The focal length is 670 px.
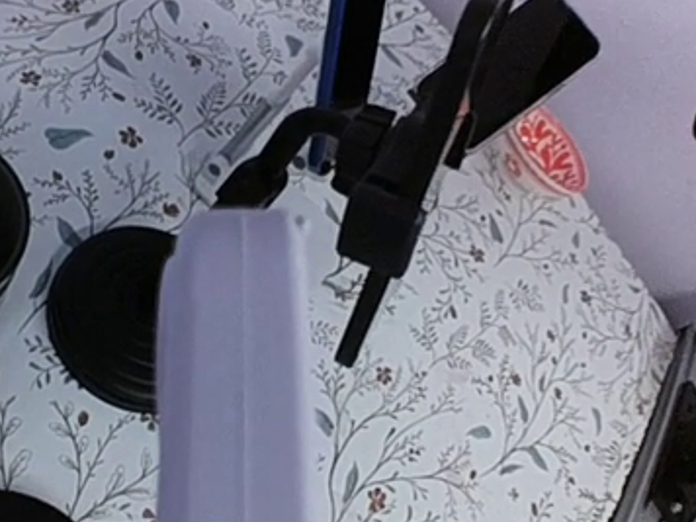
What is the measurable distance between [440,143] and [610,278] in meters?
0.61

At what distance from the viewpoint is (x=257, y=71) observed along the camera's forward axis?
1.762ft

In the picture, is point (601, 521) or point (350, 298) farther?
point (601, 521)

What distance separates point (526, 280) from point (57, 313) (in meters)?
0.43

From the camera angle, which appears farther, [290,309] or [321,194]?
[321,194]

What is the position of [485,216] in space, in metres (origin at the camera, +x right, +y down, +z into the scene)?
(0.131, -0.043, 0.625)

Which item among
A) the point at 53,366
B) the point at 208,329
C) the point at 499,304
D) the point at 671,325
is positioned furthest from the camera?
the point at 671,325

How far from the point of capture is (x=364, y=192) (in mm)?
193

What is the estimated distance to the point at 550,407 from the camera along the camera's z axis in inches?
21.57

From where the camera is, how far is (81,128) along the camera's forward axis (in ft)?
1.33

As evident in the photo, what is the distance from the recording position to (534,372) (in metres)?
0.56

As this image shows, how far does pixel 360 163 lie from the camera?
0.737 feet

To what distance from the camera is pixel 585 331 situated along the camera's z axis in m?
0.64

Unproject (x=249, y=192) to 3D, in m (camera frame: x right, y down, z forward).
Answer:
(-0.039, -0.027, 0.261)

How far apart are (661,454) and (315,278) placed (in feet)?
1.40

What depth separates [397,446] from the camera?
431 mm

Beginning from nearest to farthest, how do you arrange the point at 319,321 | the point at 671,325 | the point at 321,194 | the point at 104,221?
the point at 104,221, the point at 319,321, the point at 321,194, the point at 671,325

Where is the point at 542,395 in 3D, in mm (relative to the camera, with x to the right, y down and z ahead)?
(169, 113, 550)

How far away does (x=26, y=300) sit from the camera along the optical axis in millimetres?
330

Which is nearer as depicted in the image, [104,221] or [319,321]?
[104,221]

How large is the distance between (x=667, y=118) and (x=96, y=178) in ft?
2.11

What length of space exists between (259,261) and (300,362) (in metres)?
0.01

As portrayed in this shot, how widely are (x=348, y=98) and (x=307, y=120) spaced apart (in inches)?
5.39
